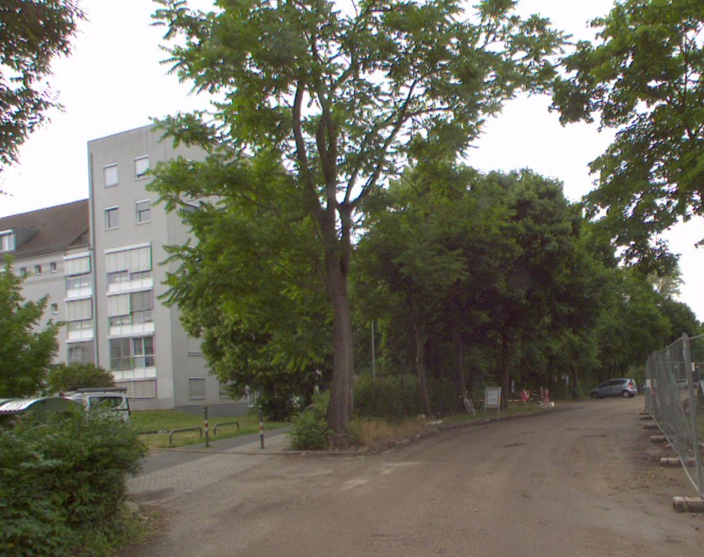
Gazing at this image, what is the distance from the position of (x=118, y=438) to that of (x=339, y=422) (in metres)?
8.51

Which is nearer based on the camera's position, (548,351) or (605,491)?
(605,491)

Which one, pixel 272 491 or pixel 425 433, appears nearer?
pixel 272 491

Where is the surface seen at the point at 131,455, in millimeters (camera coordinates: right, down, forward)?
(-2203, 1794, 6577)

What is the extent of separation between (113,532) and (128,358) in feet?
139

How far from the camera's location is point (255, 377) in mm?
30220

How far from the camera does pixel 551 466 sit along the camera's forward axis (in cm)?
1026

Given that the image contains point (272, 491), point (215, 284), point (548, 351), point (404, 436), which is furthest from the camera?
point (548, 351)

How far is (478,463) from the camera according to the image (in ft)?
36.7

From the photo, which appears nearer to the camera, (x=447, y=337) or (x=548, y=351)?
(x=447, y=337)

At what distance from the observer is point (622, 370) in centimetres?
6177

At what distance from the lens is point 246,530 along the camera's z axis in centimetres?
665

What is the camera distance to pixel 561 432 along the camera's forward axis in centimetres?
1601

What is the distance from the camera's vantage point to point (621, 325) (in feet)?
189

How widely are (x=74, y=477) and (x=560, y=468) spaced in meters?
7.36

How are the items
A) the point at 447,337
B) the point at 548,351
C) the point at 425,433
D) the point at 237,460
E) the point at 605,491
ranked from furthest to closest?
1. the point at 548,351
2. the point at 447,337
3. the point at 425,433
4. the point at 237,460
5. the point at 605,491

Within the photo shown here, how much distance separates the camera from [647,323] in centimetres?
5777

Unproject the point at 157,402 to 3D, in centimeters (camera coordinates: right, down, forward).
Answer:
(-1305, 854, 4466)

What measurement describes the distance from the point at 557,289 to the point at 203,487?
19.0 m

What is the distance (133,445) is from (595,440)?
424 inches

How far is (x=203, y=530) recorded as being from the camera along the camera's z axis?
22.3 feet

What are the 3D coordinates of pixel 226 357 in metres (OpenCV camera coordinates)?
(-5.54, 3.63, 29.54)

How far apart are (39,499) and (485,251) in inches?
598
